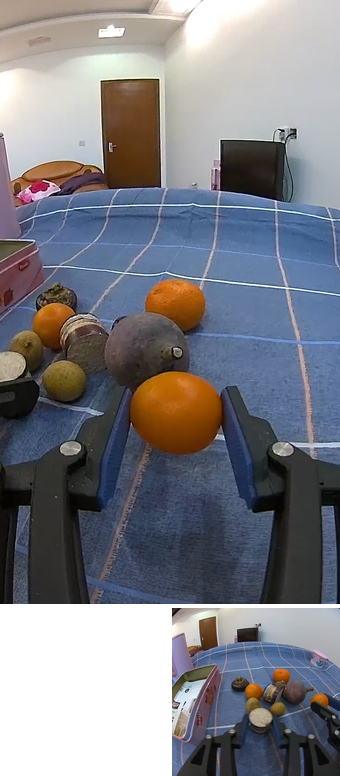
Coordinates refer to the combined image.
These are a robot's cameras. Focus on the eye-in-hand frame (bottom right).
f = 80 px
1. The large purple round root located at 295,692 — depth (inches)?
5
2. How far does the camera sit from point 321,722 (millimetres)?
115
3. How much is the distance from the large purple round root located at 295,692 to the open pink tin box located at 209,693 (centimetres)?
17
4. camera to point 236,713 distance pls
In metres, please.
0.14
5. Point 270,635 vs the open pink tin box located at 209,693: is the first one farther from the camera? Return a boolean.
True
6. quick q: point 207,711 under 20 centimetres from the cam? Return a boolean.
True
